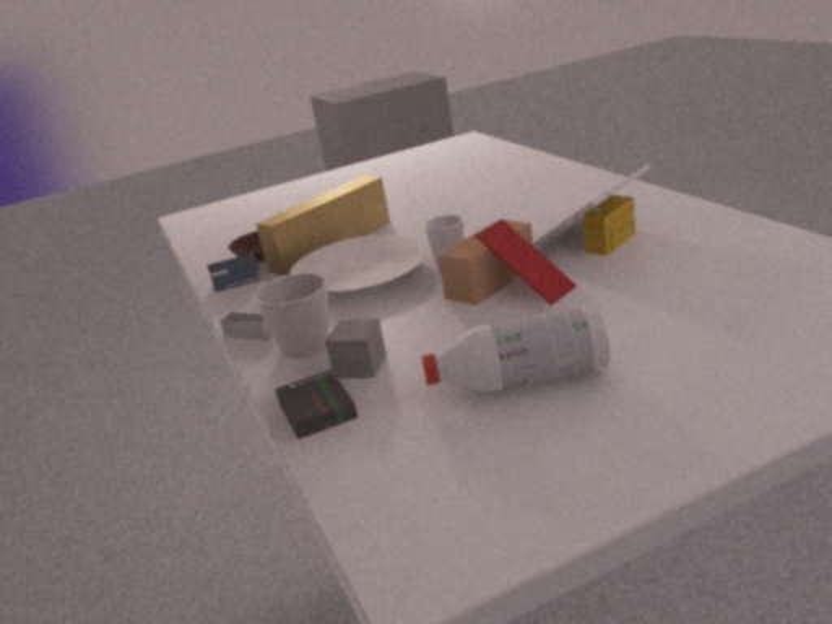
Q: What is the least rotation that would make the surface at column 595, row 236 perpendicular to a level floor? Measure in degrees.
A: 0
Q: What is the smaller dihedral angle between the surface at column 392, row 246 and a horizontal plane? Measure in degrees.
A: 29
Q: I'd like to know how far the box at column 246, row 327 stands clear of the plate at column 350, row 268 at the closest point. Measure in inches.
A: 2.8
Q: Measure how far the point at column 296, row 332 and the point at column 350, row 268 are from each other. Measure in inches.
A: 9.8
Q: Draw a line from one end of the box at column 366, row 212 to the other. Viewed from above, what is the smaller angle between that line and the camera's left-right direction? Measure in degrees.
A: 48
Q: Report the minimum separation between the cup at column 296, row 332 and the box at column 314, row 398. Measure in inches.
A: 2.7
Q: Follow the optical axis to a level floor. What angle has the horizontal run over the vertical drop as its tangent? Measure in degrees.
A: 64
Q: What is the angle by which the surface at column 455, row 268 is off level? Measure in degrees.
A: 90
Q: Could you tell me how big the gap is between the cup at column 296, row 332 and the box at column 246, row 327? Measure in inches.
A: 1.1
